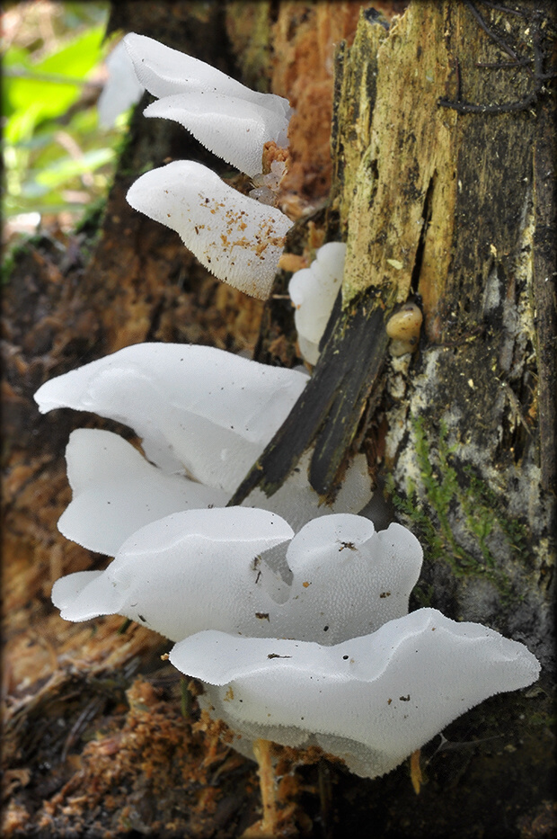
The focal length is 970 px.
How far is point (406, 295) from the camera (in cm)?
15.6
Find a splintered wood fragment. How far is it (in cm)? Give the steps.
Pixel: (328, 405)
Endpoints: (270, 495), (382, 306)
Size in the image = √((382 - 270)² + (495 - 306)²) = 220 px
Actual size ≈ 3.6 cm
Depth = focal length × actual size / size in the image = 970 × 3.6 / 220 = 15.9 cm
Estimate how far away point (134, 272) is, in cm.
22.1
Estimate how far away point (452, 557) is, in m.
0.152
